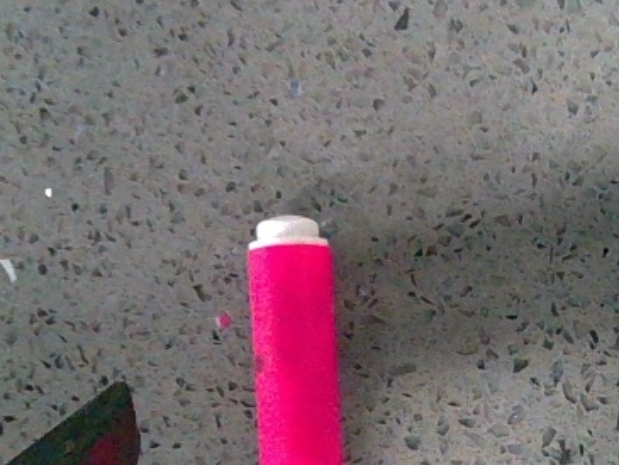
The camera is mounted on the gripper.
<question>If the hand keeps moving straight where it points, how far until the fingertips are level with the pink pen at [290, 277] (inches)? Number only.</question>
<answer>1.0</answer>
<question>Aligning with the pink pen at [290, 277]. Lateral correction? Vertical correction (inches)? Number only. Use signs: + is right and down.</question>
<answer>(-0.7, -0.3)</answer>
